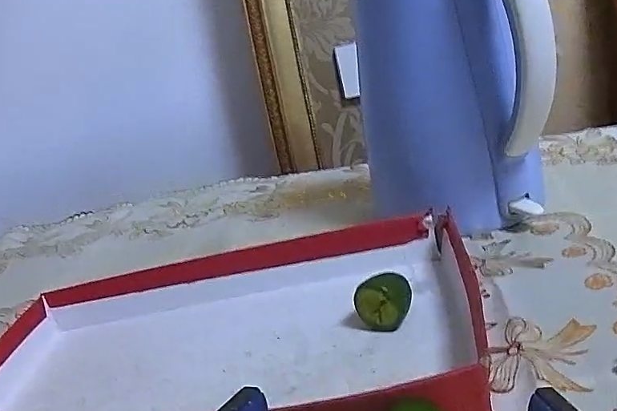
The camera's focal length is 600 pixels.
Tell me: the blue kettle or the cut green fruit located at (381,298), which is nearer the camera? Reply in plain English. Between the blue kettle and the cut green fruit located at (381,298), the one that comes first in depth is the cut green fruit.
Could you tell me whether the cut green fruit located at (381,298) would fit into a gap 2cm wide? no
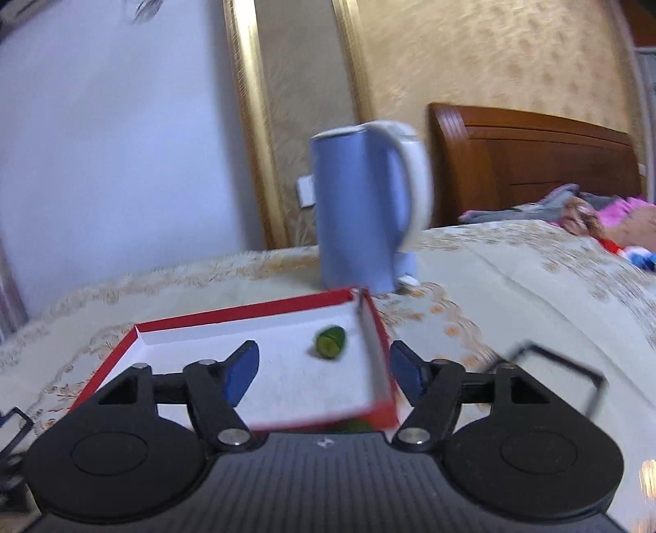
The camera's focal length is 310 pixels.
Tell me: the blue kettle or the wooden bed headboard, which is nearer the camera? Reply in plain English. Between the blue kettle and the wooden bed headboard, the one that comes first in depth is the blue kettle.
